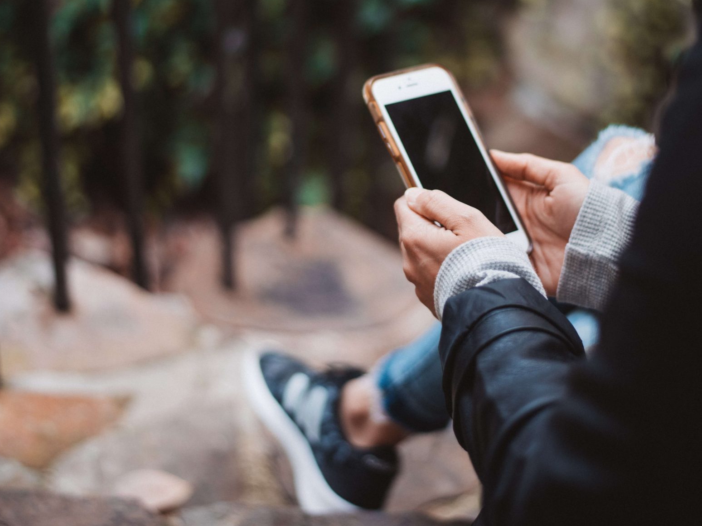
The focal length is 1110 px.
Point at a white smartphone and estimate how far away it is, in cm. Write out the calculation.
Pixel: (441, 142)
Opposite edges: (383, 74), (529, 248)
Size in pixels = sqrt((529 - 383)**2 + (248 - 74)**2) = 227 px
Real size ~ 14.3 cm
Depth = focal length * real size / size in pixels = 1110 * 14.3 / 227 = 69.9 cm
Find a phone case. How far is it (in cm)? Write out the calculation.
Pixel: (390, 136)
Opposite edges: (364, 82), (523, 226)
Size in pixels = sqrt((523 - 364)**2 + (226 - 82)**2) = 215 px
Real size ~ 13.2 cm
Depth = focal length * real size / size in pixels = 1110 * 13.2 / 215 = 68.1 cm
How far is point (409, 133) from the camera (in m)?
0.699
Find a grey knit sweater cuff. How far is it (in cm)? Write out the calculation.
Pixel: (596, 247)
Opposite edges: (578, 305), (615, 189)
Size in pixels = sqrt((615 - 578)**2 + (305 - 189)**2) = 122 px
Real size ~ 7.2 cm
Depth = focal length * real size / size in pixels = 1110 * 7.2 / 122 = 65.5 cm
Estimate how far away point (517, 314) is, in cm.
56.4
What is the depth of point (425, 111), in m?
0.715
